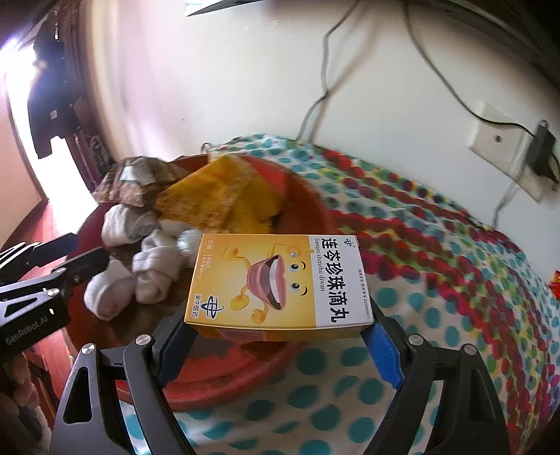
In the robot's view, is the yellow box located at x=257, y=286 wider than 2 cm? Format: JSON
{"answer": true}
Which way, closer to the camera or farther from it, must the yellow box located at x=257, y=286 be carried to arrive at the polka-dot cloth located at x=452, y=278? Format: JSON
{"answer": "farther"}
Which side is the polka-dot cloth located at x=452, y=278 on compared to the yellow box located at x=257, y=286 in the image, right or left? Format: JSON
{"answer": "right"}
